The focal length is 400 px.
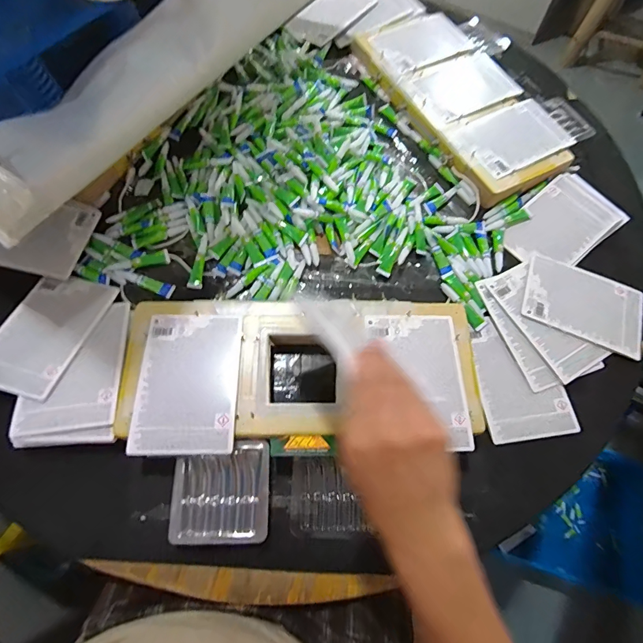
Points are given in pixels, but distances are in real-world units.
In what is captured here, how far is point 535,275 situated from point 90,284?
632mm

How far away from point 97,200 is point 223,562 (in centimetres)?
53.7

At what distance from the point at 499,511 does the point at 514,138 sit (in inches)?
22.23

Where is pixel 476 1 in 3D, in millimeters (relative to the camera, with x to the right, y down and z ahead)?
(810, -1673, 2076)

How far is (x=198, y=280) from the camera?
56.2 centimetres

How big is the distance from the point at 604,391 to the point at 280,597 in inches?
18.61

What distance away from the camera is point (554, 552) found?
1.119m

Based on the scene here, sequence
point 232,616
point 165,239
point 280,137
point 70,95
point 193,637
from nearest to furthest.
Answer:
point 193,637 → point 232,616 → point 70,95 → point 165,239 → point 280,137

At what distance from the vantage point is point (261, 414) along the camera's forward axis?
46.0 centimetres

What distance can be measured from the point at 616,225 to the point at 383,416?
1.920 ft

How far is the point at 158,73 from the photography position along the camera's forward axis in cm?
49.2

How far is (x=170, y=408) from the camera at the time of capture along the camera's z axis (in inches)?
17.88

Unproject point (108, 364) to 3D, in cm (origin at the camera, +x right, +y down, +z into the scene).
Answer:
(-26.0, 5.2, 48.4)

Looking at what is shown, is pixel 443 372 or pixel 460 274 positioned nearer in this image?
pixel 443 372

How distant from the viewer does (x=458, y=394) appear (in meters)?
0.470

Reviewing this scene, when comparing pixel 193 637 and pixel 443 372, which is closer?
pixel 193 637

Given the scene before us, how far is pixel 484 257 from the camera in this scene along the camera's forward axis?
588 millimetres

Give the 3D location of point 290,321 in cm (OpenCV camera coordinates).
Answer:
(-4.0, 0.0, 50.3)

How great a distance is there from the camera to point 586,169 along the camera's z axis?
721 millimetres

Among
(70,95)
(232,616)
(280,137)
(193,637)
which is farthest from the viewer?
(280,137)

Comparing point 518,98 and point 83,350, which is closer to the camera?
point 83,350

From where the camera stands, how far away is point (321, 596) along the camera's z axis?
434 mm

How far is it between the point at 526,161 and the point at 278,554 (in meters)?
0.662
